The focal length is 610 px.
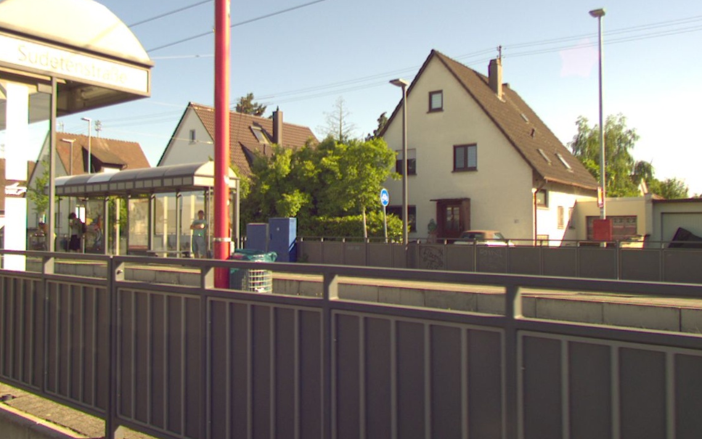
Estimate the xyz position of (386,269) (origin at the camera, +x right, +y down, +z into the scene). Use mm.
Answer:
(846, 1190, 15360)

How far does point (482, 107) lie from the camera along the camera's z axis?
2920cm

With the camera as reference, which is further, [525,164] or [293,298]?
[525,164]

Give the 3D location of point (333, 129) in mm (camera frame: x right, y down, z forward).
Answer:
(-1209, -5501, 38955)

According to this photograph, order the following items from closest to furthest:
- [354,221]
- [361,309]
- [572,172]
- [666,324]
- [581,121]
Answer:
[666,324], [361,309], [354,221], [572,172], [581,121]

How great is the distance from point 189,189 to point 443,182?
575 inches

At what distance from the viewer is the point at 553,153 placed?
33862 mm

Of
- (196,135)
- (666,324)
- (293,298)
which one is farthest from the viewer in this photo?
(196,135)

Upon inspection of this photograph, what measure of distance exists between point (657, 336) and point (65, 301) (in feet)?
31.7

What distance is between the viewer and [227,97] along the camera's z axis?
2.99 metres

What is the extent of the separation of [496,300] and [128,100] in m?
7.28

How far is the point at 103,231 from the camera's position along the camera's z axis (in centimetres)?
2205

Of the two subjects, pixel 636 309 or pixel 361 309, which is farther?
pixel 361 309

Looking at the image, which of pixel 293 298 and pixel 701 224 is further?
pixel 701 224

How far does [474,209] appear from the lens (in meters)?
29.6

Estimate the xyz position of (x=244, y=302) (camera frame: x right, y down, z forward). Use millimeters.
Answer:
(-2027, 1519, 11475)

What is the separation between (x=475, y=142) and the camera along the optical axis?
29.6 metres

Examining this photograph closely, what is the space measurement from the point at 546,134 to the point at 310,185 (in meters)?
16.3

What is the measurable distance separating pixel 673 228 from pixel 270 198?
17716 millimetres

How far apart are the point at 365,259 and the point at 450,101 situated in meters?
16.6

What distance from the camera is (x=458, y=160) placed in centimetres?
3027

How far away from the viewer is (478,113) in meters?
29.5

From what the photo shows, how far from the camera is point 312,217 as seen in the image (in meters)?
30.2
